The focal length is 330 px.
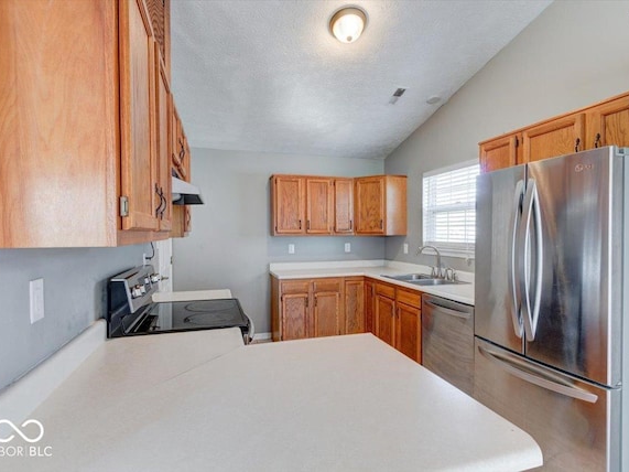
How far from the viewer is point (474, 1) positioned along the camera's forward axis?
220cm

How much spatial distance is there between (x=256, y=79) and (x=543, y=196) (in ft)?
7.64

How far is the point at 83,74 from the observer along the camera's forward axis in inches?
26.9

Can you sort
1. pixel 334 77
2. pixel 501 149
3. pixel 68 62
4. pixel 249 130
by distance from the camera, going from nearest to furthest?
1. pixel 68 62
2. pixel 501 149
3. pixel 334 77
4. pixel 249 130

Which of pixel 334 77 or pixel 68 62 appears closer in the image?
pixel 68 62

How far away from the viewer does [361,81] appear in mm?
2887

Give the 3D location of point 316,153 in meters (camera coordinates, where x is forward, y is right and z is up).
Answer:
(4.16, 0.03, 1.05)

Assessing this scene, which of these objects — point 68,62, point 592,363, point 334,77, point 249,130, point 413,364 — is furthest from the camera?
point 249,130

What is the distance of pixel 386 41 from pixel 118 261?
2.38m

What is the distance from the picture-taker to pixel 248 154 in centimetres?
401

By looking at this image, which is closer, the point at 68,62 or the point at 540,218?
the point at 68,62

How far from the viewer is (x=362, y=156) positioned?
4.32 metres

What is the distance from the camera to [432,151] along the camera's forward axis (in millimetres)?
3465

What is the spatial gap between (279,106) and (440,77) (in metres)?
1.49

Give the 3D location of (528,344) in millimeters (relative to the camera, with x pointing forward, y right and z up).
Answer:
(1692, 1115, -565)

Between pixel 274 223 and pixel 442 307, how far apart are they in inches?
82.3

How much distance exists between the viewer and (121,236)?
76 cm

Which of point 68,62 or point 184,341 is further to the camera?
point 184,341

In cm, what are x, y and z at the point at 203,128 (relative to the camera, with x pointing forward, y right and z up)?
(346, -117, 113)

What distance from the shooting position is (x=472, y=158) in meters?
2.92

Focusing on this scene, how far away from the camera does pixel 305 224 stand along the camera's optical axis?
3.87m

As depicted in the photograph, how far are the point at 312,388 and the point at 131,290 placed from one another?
43.4 inches

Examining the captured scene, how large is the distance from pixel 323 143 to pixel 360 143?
18.2 inches
